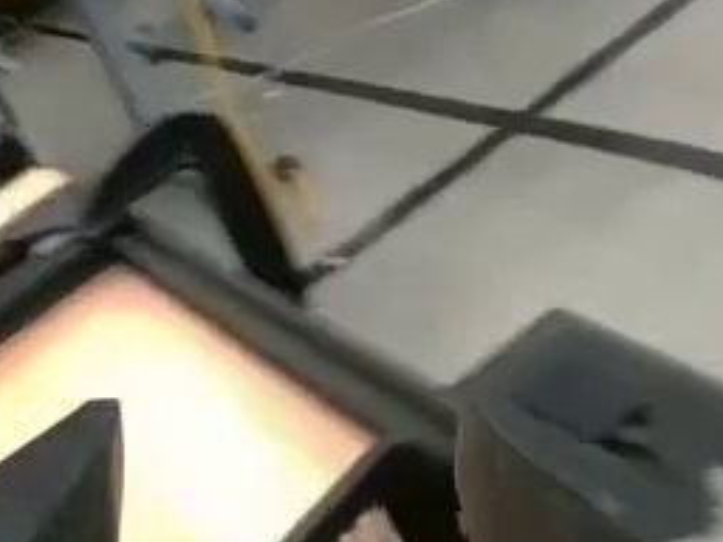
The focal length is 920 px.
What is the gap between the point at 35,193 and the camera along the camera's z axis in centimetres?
55.4

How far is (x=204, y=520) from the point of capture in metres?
0.295

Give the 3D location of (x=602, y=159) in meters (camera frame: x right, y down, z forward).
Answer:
(0.470, -0.223, 1.946)

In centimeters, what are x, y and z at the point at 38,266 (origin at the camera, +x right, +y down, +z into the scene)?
(-16.3, -0.2, 44.0)

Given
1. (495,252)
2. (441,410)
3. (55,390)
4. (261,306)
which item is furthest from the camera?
(495,252)

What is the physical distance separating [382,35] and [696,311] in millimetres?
1603

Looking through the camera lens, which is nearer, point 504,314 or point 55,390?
point 55,390

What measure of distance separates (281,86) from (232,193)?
2408 millimetres

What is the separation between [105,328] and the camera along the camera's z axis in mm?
406

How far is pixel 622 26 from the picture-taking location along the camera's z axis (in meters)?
2.366

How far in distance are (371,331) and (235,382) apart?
140.1cm

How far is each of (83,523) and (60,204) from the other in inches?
16.39

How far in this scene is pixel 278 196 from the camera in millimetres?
2278

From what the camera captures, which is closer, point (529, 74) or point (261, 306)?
point (261, 306)

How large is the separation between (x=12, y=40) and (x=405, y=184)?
295.4cm

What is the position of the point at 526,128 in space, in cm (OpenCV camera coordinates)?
(35.7, -32.0, 215.1)

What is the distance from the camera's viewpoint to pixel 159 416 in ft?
1.131

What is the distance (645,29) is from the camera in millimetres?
2324

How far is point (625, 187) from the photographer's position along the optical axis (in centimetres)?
185.3

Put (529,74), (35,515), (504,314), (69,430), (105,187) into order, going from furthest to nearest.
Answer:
(529,74) → (504,314) → (105,187) → (69,430) → (35,515)

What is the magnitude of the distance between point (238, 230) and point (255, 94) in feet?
7.943

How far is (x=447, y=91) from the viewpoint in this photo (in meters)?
2.407

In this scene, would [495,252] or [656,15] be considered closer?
[495,252]
